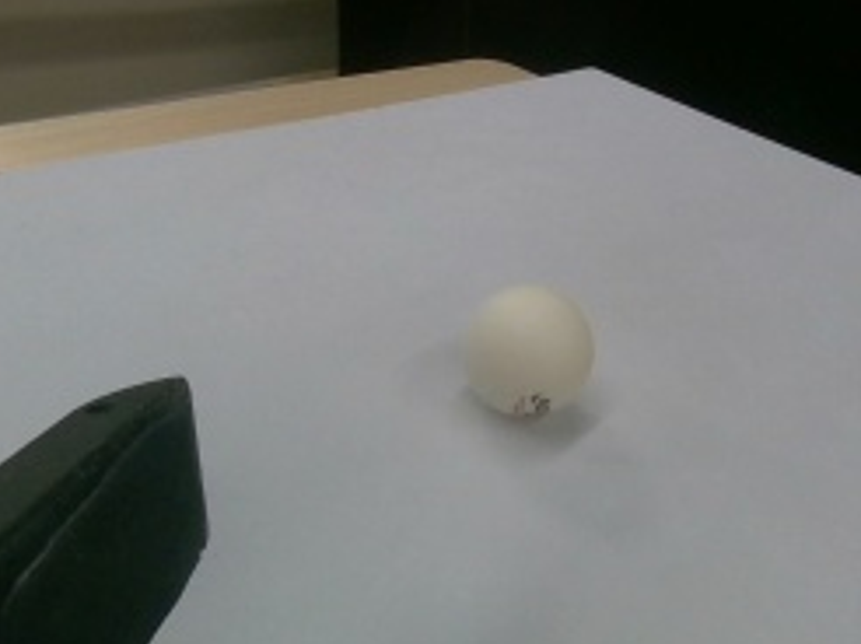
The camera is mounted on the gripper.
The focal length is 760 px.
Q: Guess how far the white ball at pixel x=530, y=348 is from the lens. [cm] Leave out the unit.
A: 21.6
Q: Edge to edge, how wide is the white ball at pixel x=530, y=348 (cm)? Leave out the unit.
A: 3.7
